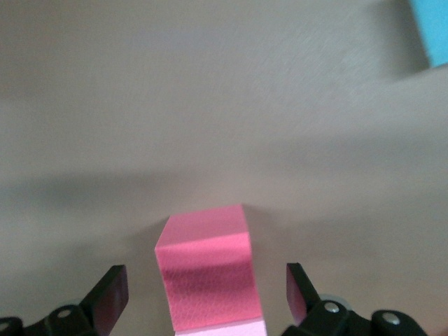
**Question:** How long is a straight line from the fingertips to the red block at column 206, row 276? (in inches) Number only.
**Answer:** 0.3

